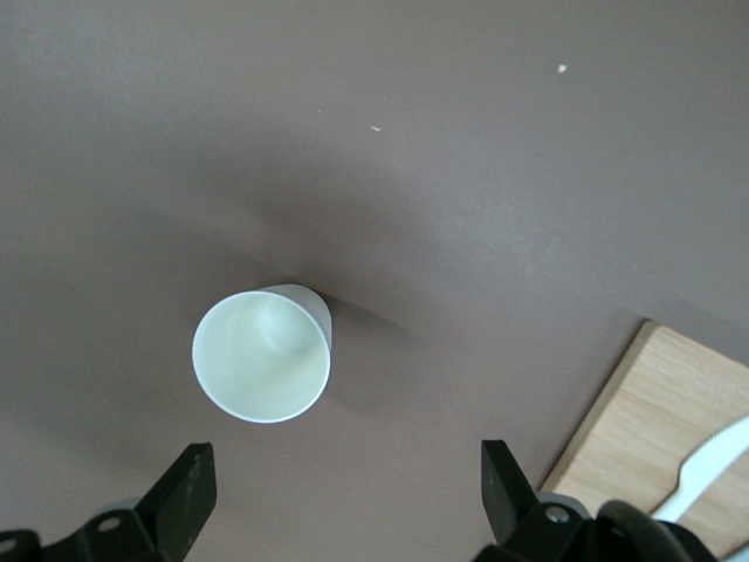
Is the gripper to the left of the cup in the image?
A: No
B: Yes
A
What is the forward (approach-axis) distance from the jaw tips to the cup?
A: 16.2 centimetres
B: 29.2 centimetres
A
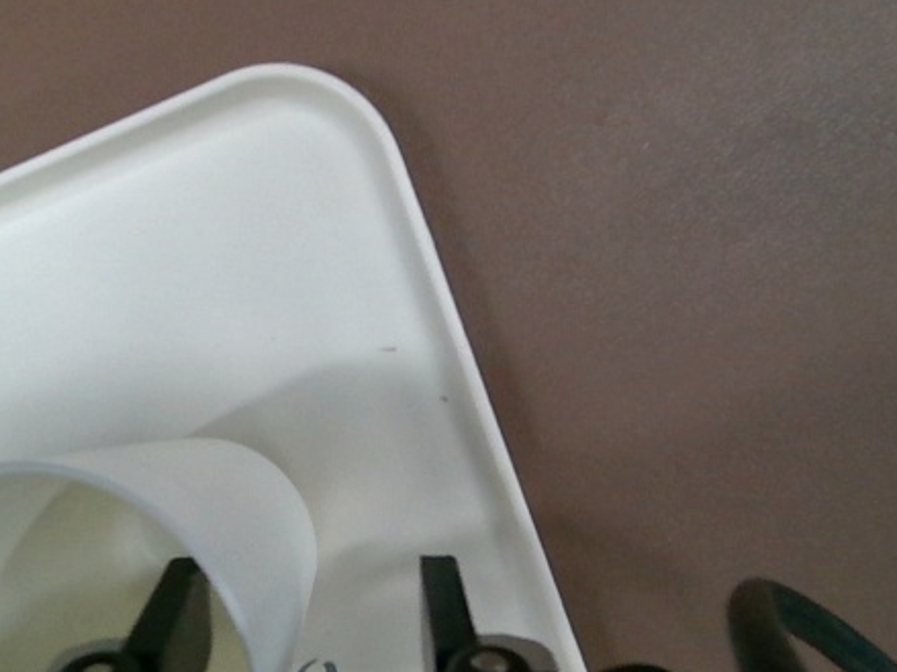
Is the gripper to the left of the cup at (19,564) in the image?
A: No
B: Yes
A
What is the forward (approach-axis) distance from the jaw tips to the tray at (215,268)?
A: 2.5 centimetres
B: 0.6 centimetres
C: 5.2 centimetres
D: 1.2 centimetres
C
